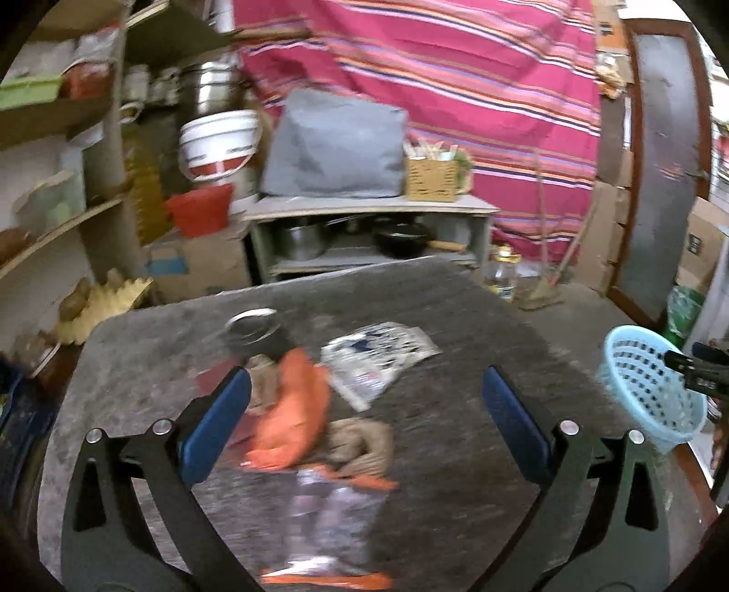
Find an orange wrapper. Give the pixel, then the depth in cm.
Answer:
(291, 410), 22.8 cm

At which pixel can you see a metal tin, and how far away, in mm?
[255, 328], 275 mm

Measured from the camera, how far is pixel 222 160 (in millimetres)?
797

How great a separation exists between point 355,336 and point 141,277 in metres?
0.740

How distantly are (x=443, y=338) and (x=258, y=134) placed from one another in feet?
3.154

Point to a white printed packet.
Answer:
[378,355]

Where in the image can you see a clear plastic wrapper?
(332,514)

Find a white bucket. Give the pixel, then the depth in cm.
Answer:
(218, 141), 76.0 cm

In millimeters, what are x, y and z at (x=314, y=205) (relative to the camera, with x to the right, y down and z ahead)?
(-144, -247, 786)

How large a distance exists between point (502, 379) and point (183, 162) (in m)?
1.131

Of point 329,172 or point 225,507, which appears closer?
point 225,507

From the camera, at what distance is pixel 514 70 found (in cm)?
87.3

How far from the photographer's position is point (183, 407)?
0.827 ft

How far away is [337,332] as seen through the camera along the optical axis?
0.373 metres

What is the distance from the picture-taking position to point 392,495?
0.604 feet

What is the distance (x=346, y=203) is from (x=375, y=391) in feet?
2.056

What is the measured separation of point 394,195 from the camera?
2.791 feet

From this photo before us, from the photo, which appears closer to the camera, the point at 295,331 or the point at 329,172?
the point at 295,331

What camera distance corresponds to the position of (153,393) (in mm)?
260

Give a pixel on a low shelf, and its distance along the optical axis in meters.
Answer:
(364, 209), 0.756 meters

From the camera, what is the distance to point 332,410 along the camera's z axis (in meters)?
0.264

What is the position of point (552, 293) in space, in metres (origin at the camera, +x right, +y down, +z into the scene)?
(1.027, 0.013, 1.288)

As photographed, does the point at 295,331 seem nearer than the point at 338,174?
Yes
